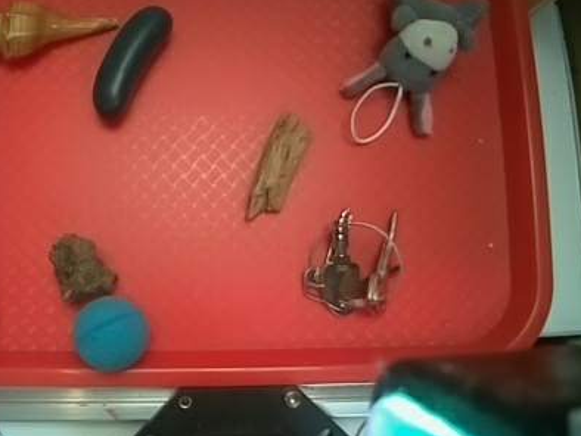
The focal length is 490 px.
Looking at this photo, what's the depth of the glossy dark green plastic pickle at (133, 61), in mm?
Estimated at 261 millimetres.
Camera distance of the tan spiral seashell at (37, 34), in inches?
Roughly 10.1 inches from the viewpoint.
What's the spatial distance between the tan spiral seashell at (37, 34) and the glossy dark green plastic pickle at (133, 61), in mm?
roughly 58 millimetres
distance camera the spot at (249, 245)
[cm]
It's 28.3 centimetres away.
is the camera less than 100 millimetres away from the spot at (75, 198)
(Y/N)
N
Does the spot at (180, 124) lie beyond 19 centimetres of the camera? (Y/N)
Y
